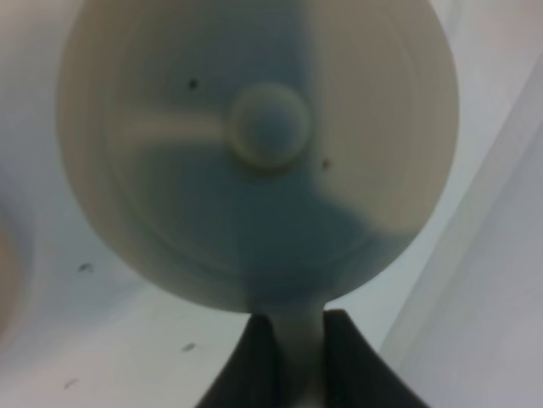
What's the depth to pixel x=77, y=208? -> 18.1 cm
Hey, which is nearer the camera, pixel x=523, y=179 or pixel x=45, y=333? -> pixel x=45, y=333
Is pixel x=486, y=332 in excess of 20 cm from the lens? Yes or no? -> yes
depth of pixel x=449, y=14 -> 23.7 cm
